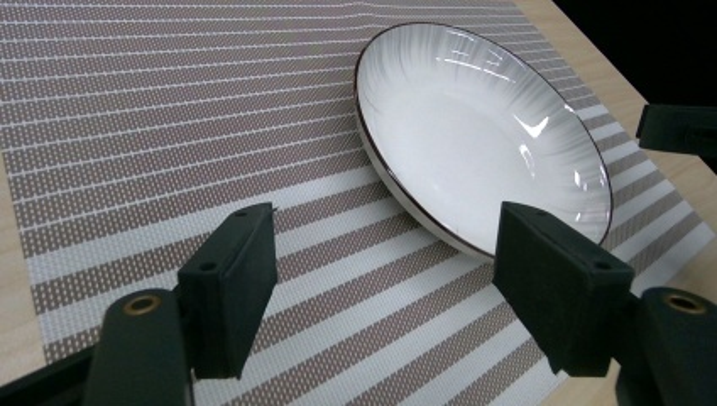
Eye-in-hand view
1. how far away is the plate at (482, 127) from the camera in this shot
27.0 centimetres
2. Of the mat at (169, 127) and the spot at (53, 146), which lies nearer to the camera?
the spot at (53, 146)
3. What's nearer the camera in this picture, the spot at (550, 208) or the spot at (164, 215)?
the spot at (164, 215)
